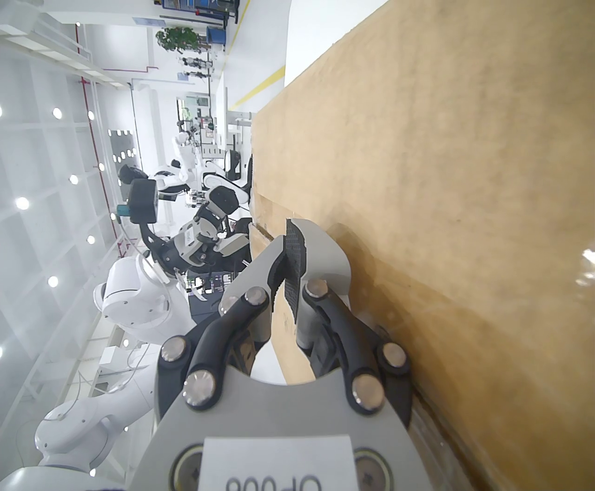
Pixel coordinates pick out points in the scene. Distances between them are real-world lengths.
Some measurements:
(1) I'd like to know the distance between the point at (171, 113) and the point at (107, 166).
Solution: 7.8 feet
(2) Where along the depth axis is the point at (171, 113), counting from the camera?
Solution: 19.6 feet
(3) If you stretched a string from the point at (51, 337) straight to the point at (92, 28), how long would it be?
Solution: 22.7 feet
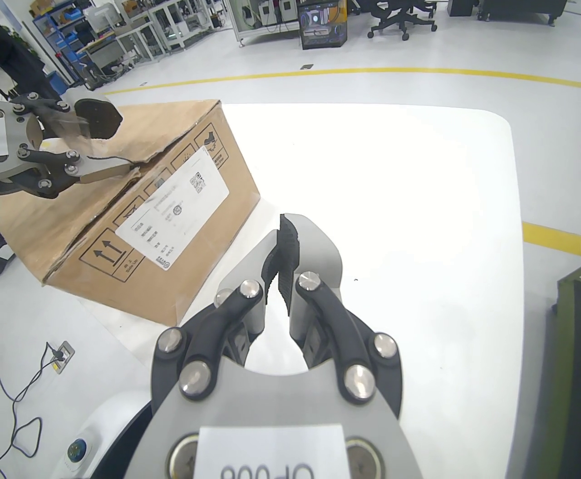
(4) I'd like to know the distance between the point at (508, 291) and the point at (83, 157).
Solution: 1.4 feet
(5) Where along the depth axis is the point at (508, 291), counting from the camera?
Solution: 0.7 feet
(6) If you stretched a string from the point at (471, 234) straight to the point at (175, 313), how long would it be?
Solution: 1.2 feet
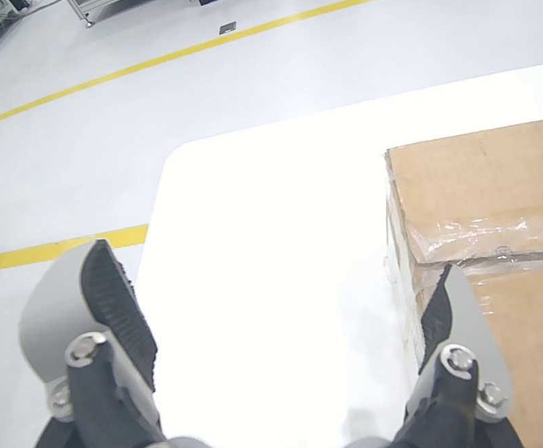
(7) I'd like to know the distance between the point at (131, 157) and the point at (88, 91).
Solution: 3.1 feet
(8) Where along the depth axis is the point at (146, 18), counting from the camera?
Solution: 8.7 feet
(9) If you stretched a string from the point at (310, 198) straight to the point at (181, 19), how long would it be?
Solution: 8.3 feet
